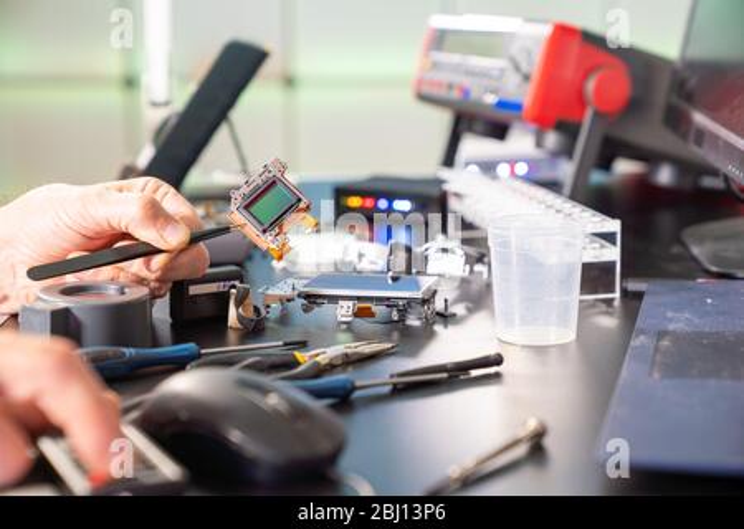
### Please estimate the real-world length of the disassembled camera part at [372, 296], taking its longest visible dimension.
10 centimetres

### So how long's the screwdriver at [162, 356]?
14 centimetres

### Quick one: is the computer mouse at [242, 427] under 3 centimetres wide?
no

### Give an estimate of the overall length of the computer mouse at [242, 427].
11 centimetres

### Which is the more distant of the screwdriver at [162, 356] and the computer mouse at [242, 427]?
the screwdriver

